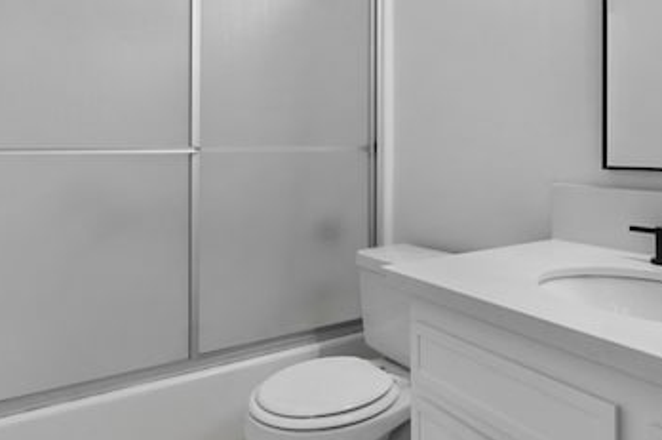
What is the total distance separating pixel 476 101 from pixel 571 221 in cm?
55

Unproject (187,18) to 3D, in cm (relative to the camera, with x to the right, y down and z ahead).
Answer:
(-47, -67, 187)

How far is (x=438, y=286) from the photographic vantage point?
3.42 feet

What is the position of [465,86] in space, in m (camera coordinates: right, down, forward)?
(0.45, -0.45, 1.86)

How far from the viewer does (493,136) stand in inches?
69.2

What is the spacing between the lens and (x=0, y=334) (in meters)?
1.73

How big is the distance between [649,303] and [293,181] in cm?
130

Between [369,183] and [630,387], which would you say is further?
[369,183]

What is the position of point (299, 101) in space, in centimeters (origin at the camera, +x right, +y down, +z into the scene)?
(-11, -44, 211)

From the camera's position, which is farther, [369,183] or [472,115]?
[369,183]

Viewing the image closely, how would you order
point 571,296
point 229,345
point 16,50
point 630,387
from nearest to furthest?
point 630,387 < point 571,296 < point 16,50 < point 229,345

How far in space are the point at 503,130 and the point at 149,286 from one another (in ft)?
4.00

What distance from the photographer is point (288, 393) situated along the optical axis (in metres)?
1.61

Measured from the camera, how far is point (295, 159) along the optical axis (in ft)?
6.99

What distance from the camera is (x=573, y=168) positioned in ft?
4.95

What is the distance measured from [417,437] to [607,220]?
2.28 ft

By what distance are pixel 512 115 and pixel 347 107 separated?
728 mm

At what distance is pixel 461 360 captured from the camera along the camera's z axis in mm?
1032

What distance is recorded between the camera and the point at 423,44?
6.69 feet

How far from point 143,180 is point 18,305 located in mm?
478

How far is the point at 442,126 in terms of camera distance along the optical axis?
1989 mm

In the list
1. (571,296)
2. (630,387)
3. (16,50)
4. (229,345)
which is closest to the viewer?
(630,387)

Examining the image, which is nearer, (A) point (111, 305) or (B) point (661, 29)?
(B) point (661, 29)
